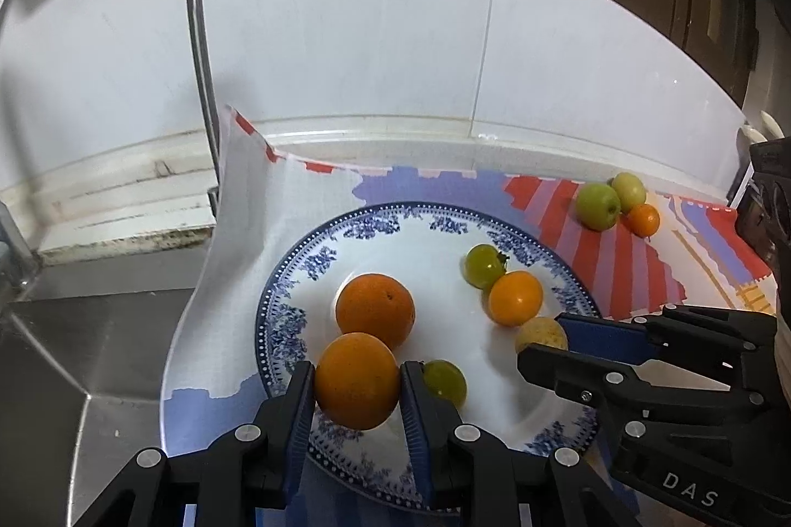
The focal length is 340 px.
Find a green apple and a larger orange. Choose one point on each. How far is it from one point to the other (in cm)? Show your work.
Green apple: pixel (598, 206), depth ≈ 25.3 cm
Larger orange: pixel (355, 373), depth ≈ 10.7 cm
Gap across the image ≈ 25.3 cm
Depth gap = 25.3 − 10.7 = 14.6 cm
Total distance = √(gap across the image² + depth gap²) = √(25.3² + 14.6²) = 29.2 cm
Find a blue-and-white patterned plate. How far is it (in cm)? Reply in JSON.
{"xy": [416, 243], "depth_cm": 23.7}
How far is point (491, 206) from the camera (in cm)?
28.6
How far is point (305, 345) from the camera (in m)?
0.174
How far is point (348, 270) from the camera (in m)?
0.217
